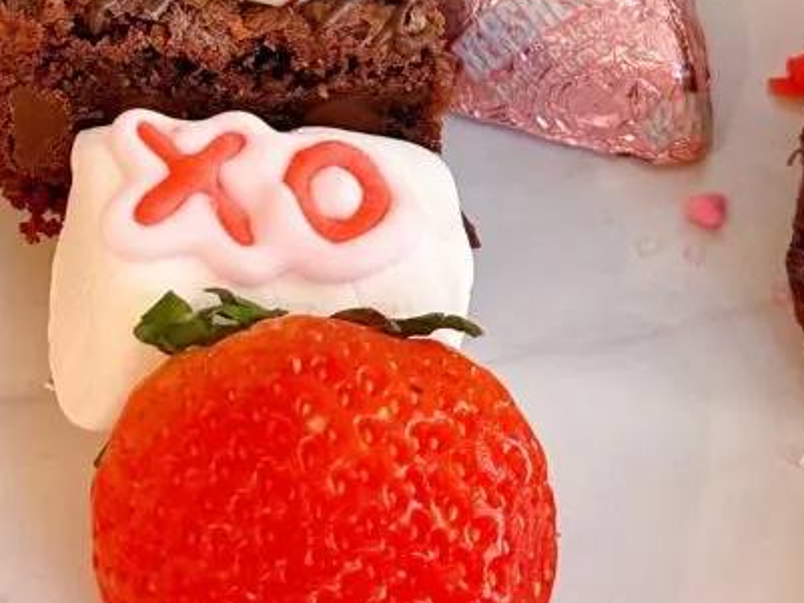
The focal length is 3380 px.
I'd like the real length of the marshmallow at (239, 237), please. Use cm. Reply in plain English. From one end to the other, the marshmallow at (239, 237) is roughly 3.2 centimetres.
The marshmallow at (239, 237) is how far from the camera, in cm? Reply in plain English. Measured from the camera, the marshmallow at (239, 237) is 26.2 centimetres away.
